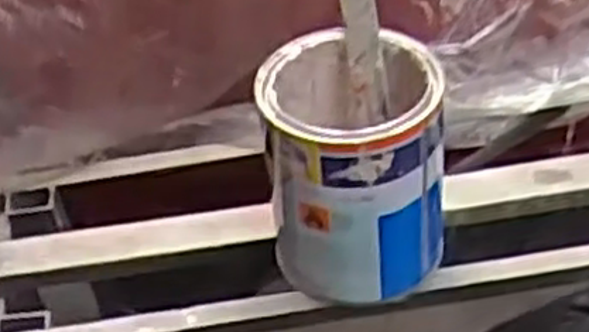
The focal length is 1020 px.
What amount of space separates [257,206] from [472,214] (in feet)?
0.69

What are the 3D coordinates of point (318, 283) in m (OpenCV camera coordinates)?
(0.022, 0.106, 0.910)

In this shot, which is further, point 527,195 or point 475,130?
point 475,130

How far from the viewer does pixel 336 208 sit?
2.761 feet

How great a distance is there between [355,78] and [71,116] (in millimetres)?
344

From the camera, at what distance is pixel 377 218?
0.85 meters

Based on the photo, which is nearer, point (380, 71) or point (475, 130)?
point (380, 71)

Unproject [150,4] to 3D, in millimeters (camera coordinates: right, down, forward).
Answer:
(-147, -164, 1045)

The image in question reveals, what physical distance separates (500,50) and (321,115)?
0.23m

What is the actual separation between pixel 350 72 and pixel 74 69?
1.033 feet

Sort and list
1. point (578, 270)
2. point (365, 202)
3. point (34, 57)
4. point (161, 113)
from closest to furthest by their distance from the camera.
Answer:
point (365, 202)
point (578, 270)
point (34, 57)
point (161, 113)

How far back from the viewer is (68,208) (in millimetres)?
1097

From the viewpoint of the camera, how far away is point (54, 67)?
1.04m

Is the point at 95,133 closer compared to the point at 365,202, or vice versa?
the point at 365,202

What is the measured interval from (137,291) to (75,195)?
12.4 cm

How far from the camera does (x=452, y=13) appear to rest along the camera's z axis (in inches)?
40.05

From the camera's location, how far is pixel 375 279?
905mm

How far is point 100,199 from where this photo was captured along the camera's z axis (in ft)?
3.59

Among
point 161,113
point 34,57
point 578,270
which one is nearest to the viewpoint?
point 578,270

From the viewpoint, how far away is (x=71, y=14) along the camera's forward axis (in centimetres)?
98.0

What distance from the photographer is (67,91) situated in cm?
107.3

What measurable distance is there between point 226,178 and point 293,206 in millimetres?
250

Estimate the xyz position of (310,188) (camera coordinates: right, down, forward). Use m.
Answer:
(0.013, 0.018, 0.827)
